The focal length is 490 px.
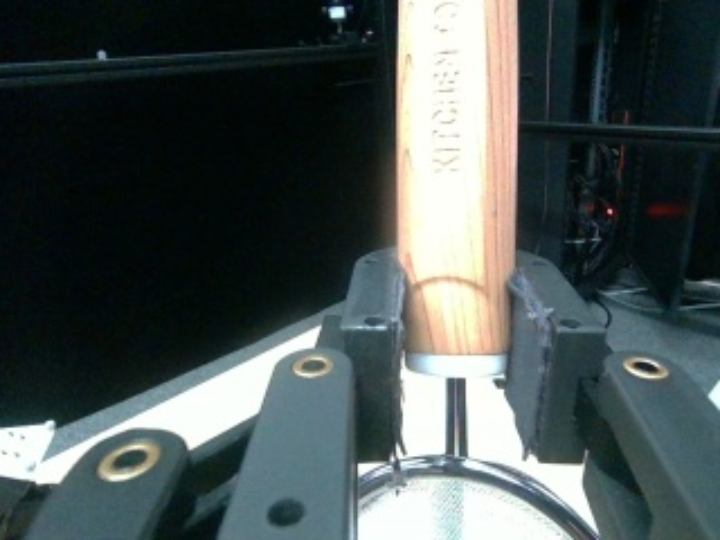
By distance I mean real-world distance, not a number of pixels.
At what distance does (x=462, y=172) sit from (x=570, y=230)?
1.796 metres

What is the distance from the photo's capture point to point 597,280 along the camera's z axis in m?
1.905

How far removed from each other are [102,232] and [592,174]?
166.5cm

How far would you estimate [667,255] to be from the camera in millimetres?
1664

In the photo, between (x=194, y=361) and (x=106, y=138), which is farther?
(x=194, y=361)

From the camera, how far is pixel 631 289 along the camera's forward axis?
1.914 metres

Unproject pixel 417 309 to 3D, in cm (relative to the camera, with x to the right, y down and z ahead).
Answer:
(1.2, 0.8, 9.9)

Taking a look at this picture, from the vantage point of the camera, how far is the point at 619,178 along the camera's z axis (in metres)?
1.898

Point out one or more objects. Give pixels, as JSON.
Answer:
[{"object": "mesh", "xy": [455, 509]}]

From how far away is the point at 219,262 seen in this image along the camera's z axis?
4.454 feet

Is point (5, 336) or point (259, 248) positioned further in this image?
point (259, 248)

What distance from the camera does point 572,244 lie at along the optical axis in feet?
5.571

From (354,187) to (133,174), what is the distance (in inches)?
25.46

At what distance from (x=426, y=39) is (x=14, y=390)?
1340 millimetres

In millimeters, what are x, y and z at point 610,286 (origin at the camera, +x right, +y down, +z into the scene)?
(1042, 70, 1946)

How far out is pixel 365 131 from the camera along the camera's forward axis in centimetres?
154.3

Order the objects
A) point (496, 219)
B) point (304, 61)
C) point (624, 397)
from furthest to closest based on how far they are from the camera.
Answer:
point (304, 61) → point (496, 219) → point (624, 397)

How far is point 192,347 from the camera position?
1.382 meters
